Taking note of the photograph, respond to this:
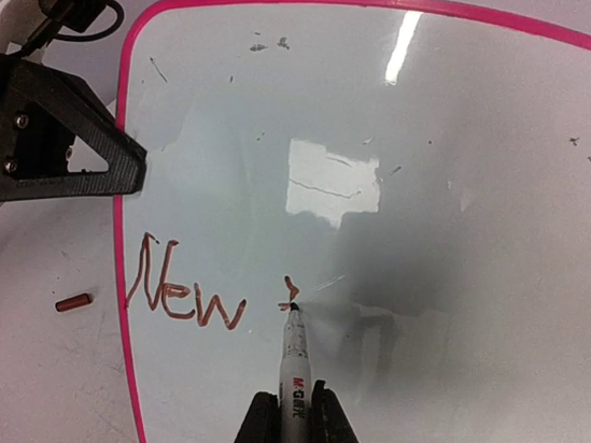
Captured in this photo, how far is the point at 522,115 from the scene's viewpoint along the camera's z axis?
0.109m

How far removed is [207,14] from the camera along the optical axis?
13.1 cm

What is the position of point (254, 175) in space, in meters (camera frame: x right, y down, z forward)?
(-0.016, -0.018, 0.141)

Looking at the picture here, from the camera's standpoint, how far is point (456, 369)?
134mm

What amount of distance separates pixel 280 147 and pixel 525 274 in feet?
0.342

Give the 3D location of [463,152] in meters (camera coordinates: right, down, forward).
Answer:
(0.058, -0.024, 0.118)

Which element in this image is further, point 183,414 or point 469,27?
point 183,414

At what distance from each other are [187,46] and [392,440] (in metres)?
0.196

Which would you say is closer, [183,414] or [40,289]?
[183,414]

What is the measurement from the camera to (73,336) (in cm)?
32.1

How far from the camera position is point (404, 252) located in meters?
0.131

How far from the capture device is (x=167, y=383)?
17.9 centimetres

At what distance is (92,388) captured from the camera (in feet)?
0.936

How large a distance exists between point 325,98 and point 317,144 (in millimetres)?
17

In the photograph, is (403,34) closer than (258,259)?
Yes

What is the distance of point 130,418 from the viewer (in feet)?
0.880

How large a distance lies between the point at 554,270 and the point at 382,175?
7.6 centimetres

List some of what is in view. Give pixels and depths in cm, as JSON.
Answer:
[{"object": "white marker", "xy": [294, 366], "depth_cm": 11.2}, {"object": "small fresh stroke", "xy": [290, 288], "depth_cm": 14.7}]
